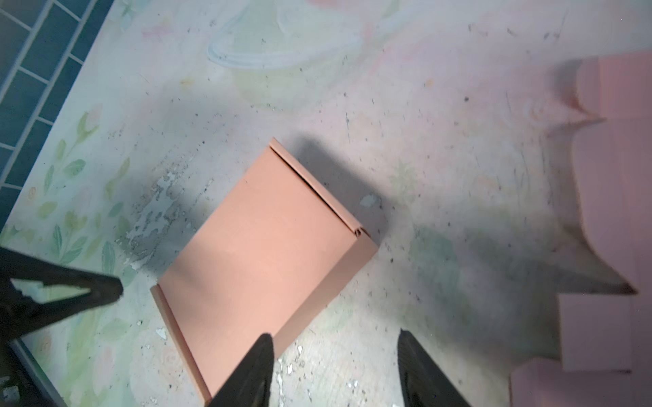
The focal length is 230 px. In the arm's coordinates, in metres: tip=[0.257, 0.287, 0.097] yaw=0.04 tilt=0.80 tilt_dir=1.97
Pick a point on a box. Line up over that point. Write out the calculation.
Box: at (279, 248)
Going straight down, the gripper lands at: (368, 315)
Gap right in the picture: about -0.051 m
Gap up in the picture: about 0.043 m
Picture right, in the arm's axes = (cos(yaw), sin(yaw)) = (cos(0.04), sin(0.04)) = (0.999, 0.040)
Picture up, in the arm's axes = (-sin(yaw), cos(yaw)) = (-0.040, 0.999)
Move = gap right * picture right + gap up * picture up = -0.051 * (0.999, 0.040) + 0.043 * (-0.040, 0.999) = (-0.053, 0.041) m
Goal = tip + move = (0.257, 0.287) + (-0.053, 0.041) = (0.204, 0.328) m
Length of the move = sqrt((-0.053)^2 + 0.041^2) = 0.067 m
Lined up already (within 0.02 m)? 0.067 >= 0.02, so no
